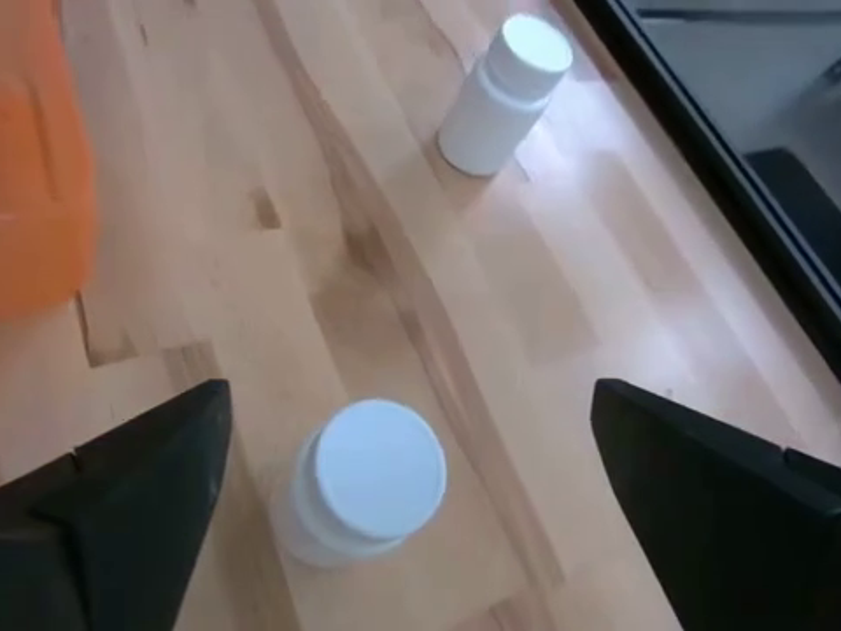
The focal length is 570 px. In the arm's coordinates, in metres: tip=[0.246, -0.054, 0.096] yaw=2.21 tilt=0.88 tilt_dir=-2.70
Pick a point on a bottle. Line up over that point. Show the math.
Bottle: at (519, 70)
Where the gripper would land: (373, 467)
Gap right in the image: about 0.066 m
Gap up in the image: about 0.176 m
Image right, in the arm's axes = (cos(yaw), sin(yaw)) = (cos(2.21), sin(2.21)) = (-0.597, 0.803)
Image up, in the arm's axes = (-sin(yaw), cos(yaw)) = (-0.803, -0.597)
Move = gap right * image right + gap up * image up = 0.066 * (-0.597, 0.803) + 0.176 * (-0.803, -0.597) = (-0.181, -0.052) m
Target = tip + move = (0.246, -0.054) + (-0.181, -0.052) = (0.065, -0.106) m
Length of the move = sqrt((-0.181)^2 + (-0.052)^2) = 0.188 m
Lined up to begin with (within 0.02 m)? 0.188 >= 0.02, so no
